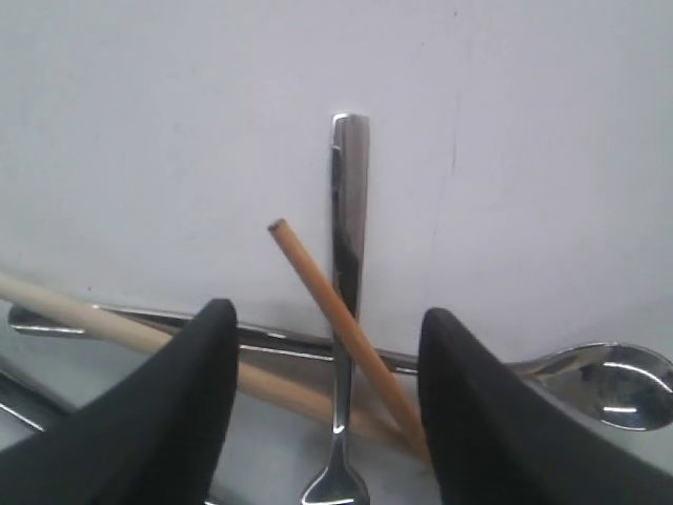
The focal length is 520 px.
Q: How far away from the viewer does the wooden stick located at (353, 339) sit? A rough figure will do.
A: 0.15 m
